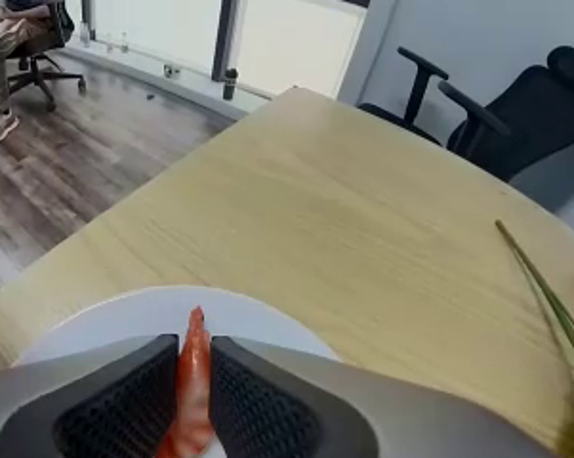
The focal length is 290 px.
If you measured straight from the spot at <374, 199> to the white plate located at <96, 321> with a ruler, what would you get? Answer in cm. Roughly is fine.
21 cm
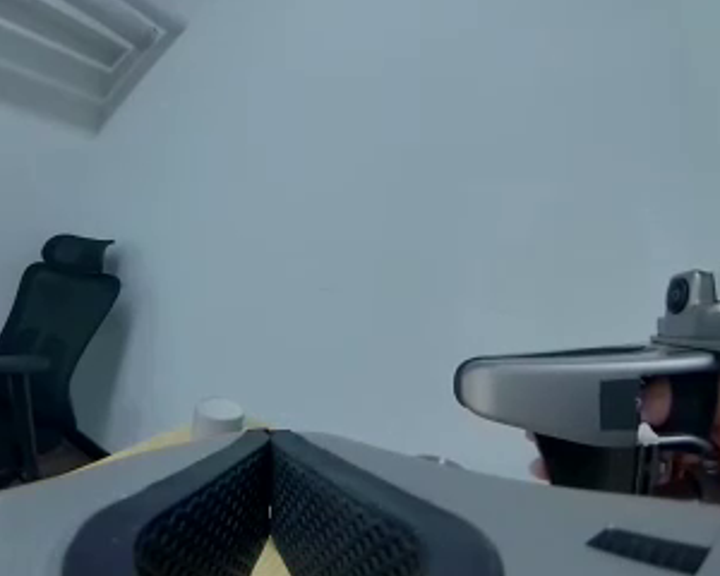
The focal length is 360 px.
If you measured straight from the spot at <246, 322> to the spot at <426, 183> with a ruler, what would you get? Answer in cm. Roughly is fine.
70 cm
